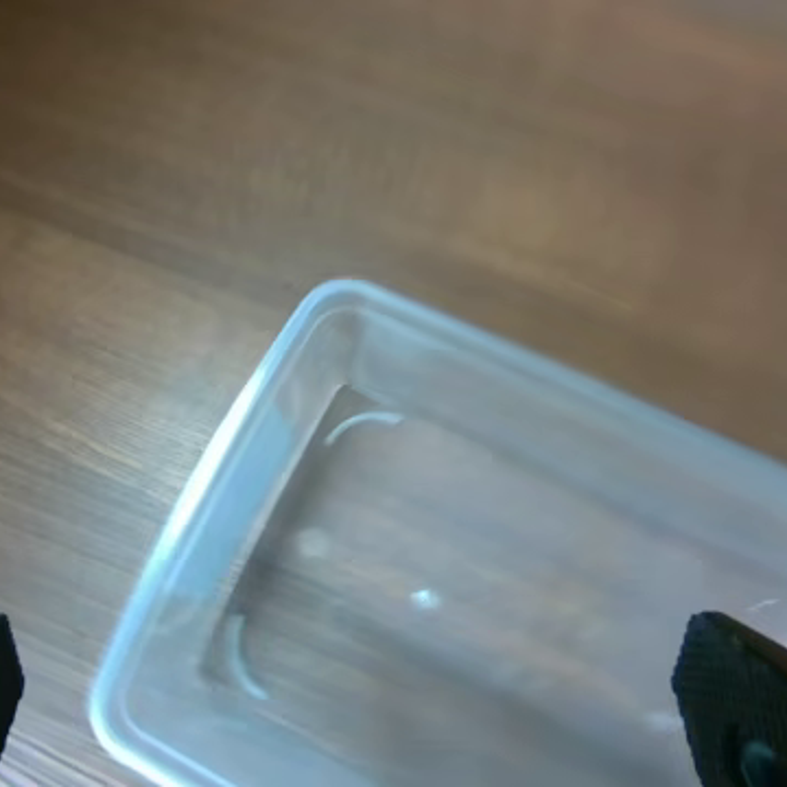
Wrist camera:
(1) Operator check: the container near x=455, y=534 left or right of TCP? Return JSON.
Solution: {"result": "right"}
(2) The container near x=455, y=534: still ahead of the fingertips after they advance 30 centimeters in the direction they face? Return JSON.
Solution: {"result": false}
